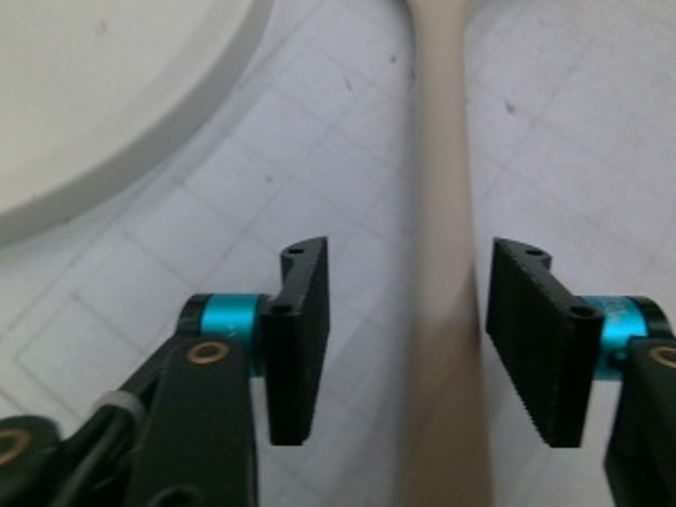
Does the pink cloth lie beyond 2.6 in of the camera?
Not visible
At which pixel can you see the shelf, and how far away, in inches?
Not visible
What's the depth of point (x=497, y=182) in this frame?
5.1 in
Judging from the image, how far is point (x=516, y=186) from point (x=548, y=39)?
2.2 in
